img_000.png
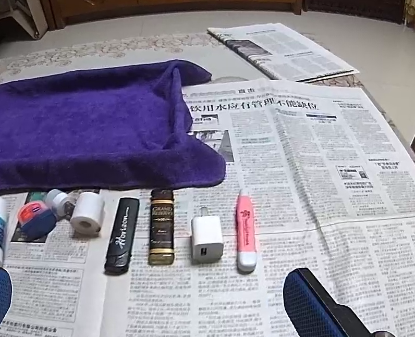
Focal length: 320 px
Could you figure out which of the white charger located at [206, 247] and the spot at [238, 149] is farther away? the spot at [238, 149]
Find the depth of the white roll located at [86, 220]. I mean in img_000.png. 27.2 cm
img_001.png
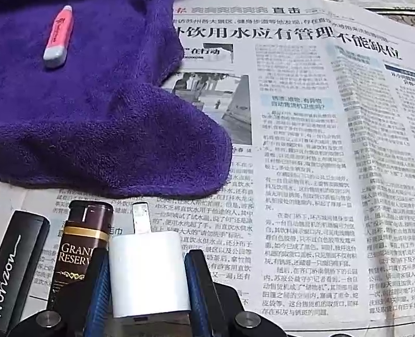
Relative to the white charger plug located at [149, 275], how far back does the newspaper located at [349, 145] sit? 8.1 cm
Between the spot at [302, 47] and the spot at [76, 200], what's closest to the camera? the spot at [76, 200]
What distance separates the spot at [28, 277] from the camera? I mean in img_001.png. 13.0 cm
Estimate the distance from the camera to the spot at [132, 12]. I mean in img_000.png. 199.8 cm
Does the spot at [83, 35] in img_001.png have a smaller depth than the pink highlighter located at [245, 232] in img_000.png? yes
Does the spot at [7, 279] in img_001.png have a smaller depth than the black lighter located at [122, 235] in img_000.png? yes
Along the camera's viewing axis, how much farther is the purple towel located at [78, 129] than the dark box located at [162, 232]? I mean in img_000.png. 11.6 cm
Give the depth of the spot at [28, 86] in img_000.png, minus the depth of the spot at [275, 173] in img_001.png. 28.0 cm
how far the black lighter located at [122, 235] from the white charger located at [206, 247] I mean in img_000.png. 7.6 cm
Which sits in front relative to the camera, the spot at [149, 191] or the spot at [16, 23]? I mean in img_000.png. the spot at [149, 191]
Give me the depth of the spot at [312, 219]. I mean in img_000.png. 30.5 cm
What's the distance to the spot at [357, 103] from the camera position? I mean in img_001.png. 19.4 cm
